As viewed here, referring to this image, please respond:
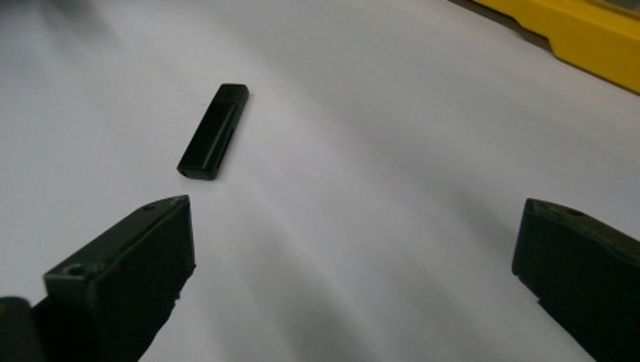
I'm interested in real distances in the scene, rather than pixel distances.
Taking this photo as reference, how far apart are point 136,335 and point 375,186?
0.355ft

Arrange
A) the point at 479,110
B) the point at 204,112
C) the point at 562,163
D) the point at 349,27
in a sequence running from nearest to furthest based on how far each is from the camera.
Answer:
1. the point at 562,163
2. the point at 479,110
3. the point at 204,112
4. the point at 349,27

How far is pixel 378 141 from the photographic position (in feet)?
0.53

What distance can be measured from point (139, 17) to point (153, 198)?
17.3 centimetres

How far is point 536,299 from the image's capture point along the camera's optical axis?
0.12m

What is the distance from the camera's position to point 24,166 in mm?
180

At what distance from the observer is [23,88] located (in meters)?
0.22

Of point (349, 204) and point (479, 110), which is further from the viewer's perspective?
point (479, 110)

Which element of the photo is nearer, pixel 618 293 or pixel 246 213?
pixel 618 293

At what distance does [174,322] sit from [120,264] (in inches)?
3.15

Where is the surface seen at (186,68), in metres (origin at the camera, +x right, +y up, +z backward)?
(-0.085, 0.073, -0.209)

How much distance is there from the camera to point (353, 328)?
0.12 metres

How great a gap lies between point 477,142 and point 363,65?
0.08 m

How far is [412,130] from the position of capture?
16.3cm

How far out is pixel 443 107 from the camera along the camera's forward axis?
169mm

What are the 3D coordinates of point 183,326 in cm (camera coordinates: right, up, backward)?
(-5.2, -5.6, -12.5)

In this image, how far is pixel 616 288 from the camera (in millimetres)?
64

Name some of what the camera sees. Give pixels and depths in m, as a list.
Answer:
- stick [212,131]: 0.165 m
